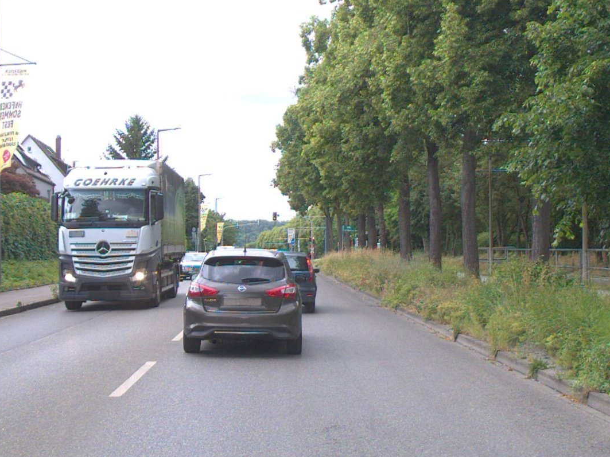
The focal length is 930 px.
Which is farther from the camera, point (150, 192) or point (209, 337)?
point (150, 192)

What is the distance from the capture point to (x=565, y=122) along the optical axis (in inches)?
527

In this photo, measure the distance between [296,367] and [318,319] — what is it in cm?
842

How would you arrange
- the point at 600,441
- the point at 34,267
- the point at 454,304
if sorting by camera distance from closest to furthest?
the point at 600,441, the point at 454,304, the point at 34,267

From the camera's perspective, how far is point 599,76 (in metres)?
13.4

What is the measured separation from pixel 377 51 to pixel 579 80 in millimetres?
15010

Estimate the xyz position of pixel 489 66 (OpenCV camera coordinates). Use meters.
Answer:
(4.08, -3.41, 20.57)

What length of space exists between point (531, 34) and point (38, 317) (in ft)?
44.9

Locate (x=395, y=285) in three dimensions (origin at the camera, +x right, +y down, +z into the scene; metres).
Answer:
(2.66, 1.58, 27.14)

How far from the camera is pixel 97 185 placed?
82.2ft

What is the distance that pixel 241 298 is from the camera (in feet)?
42.7

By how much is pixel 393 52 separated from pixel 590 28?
1002cm

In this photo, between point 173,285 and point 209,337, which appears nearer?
point 209,337

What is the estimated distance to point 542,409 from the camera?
912 cm

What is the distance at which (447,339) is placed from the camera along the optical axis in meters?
16.8

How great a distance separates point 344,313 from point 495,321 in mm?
9406

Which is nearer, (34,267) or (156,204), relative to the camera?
(156,204)

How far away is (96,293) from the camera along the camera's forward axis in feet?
81.0

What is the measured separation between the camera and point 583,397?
9983mm

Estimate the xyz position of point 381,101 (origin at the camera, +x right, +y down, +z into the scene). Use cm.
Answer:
(239, -377, 2900)

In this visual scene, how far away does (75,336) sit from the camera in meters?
17.3

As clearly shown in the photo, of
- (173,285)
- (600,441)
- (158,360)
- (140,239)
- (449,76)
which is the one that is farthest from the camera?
(173,285)

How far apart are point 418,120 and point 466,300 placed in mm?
7154
